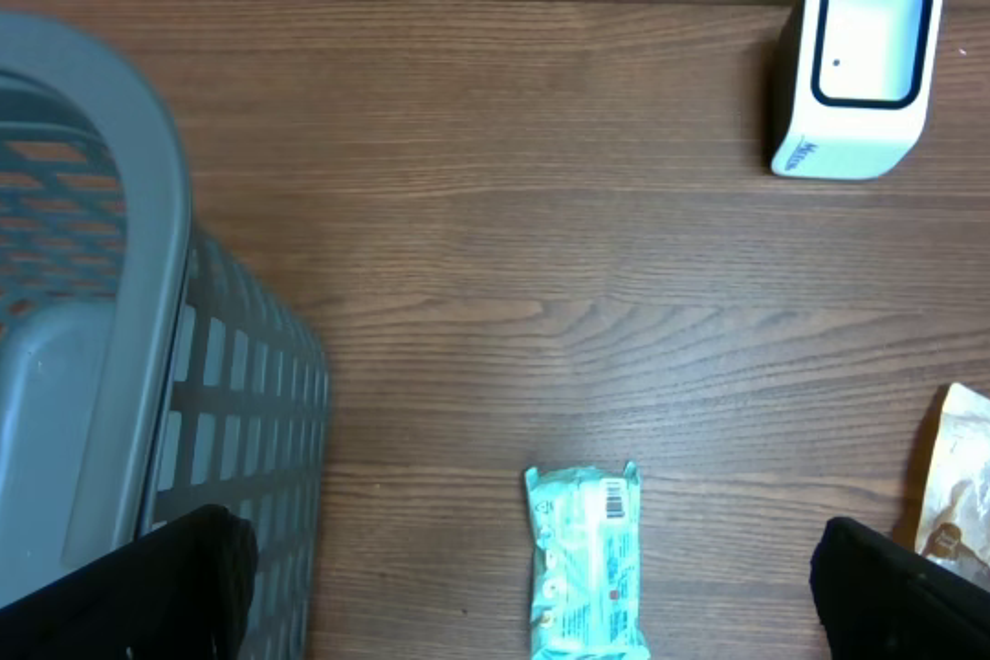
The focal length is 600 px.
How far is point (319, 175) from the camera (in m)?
0.461
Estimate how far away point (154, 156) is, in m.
0.160
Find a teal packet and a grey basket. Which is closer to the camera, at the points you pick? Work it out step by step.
Teal packet: at (585, 497), depth ≈ 39.4 cm
Grey basket: at (136, 385), depth ≈ 15.2 cm
Compare the depths: 15.2 < 39.4
Closer: grey basket
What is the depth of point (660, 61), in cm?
47.4
